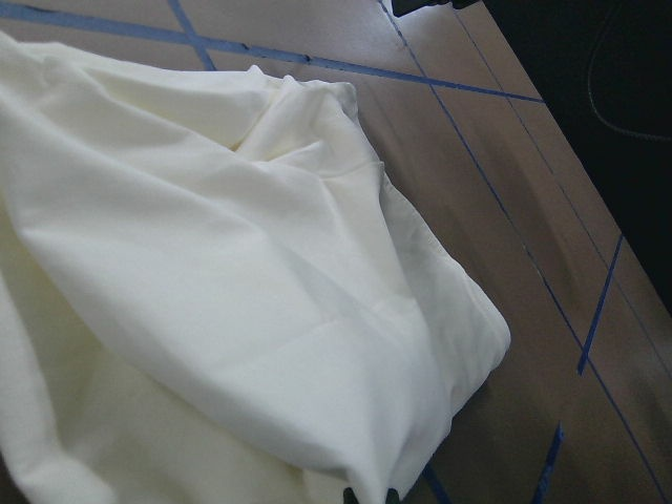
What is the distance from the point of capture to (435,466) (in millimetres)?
297

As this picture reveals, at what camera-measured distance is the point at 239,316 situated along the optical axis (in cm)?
18.8

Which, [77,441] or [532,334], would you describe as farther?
[532,334]

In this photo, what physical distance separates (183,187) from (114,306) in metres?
0.080

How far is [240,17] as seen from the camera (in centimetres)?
36.9

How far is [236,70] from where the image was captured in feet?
1.081

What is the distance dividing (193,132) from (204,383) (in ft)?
0.431

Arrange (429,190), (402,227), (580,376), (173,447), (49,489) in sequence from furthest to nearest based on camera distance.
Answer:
(580,376), (429,190), (402,227), (173,447), (49,489)

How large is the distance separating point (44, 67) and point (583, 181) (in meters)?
1.223

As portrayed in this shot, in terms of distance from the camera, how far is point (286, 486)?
172 millimetres

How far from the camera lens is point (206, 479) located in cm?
16.8

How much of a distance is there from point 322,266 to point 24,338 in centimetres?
14.4

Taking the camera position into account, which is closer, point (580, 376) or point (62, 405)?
point (62, 405)

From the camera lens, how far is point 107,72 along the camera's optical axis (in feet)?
0.714

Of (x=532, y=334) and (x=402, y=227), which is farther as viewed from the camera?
(x=532, y=334)

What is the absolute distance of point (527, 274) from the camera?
0.581 meters

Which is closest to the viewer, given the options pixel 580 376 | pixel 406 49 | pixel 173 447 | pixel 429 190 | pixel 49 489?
pixel 49 489

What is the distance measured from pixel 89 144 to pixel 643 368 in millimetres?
870

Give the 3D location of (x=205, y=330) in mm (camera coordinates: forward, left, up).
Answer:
(174, 47, -27)

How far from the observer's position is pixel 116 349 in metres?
0.165

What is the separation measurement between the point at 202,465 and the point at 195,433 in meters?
0.011

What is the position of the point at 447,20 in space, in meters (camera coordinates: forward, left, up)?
(0.887, -0.202, 0.426)

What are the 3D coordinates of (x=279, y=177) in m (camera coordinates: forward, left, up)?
(0.268, 0.031, 0.042)
